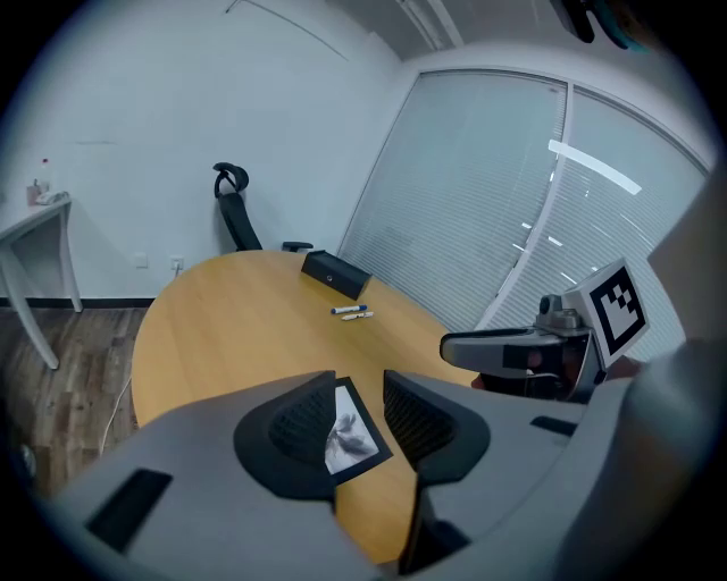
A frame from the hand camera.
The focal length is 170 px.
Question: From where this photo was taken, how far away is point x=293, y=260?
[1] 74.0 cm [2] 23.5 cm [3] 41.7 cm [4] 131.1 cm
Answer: 1

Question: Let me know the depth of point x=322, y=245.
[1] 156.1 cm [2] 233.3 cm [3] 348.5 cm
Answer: 1

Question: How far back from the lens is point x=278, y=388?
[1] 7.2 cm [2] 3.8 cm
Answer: 1

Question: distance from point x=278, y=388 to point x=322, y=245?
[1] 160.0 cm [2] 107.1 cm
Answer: 1

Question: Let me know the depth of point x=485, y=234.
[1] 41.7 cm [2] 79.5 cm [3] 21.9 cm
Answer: 2

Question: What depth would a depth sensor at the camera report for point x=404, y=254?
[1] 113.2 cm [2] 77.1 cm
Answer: 1

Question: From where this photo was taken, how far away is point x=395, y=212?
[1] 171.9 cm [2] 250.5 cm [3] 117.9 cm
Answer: 3

